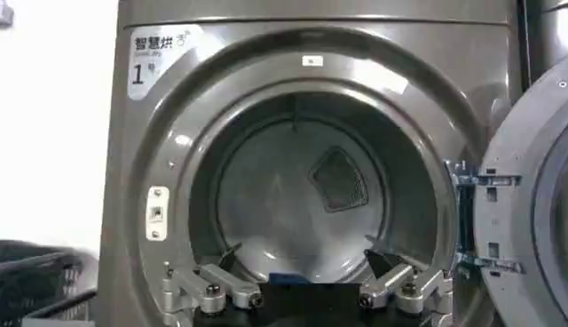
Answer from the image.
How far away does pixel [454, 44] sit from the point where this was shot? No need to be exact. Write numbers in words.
One hundred ninety-two millimetres.

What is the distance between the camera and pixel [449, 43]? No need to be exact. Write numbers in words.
One hundred ninety-two millimetres.

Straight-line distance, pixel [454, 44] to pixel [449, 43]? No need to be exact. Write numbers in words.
Four millimetres.

